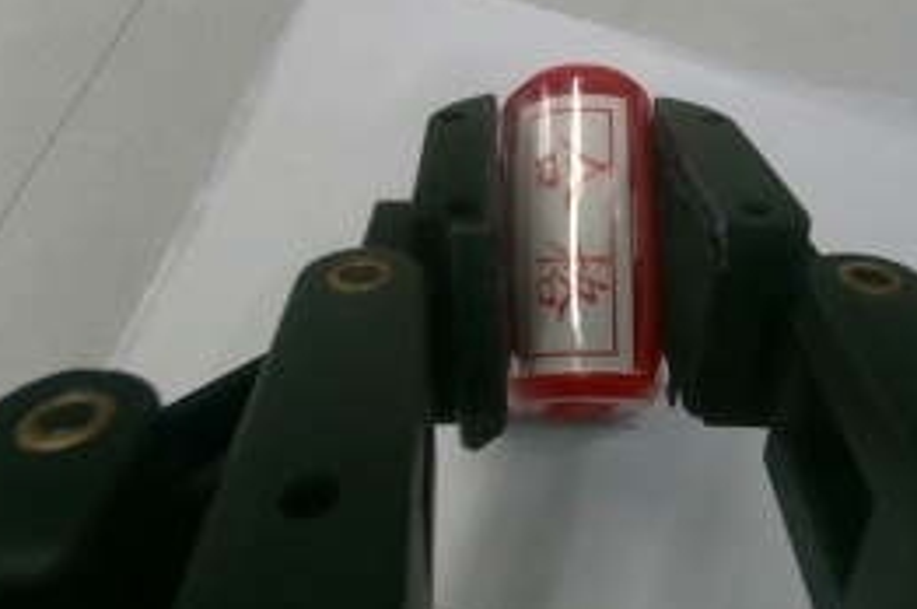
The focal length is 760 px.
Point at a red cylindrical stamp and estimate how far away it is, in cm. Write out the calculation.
Pixel: (575, 124)
Edges: (576, 67), (587, 417)
Apparent size = sqrt((587 - 576)^2 + (417 - 67)^2) = 350 px
True size ≈ 4.6 cm
Distance from the camera = focal length * true size / apparent size = 760 * 4.6 / 350 = 10.0 cm
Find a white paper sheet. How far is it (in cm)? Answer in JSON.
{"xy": [610, 554], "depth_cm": 12.3}
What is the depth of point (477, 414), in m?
0.090
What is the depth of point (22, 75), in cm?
14.7
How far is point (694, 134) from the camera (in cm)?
9.9
